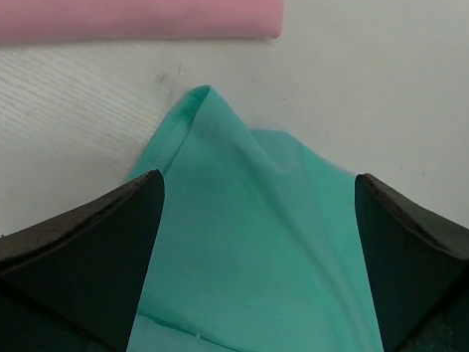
Prompt: Can you tell me the distance from the gripper's fingers to the sea-green cloth near 256,274, in inches? Return JSON.
Response: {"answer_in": 5.4}

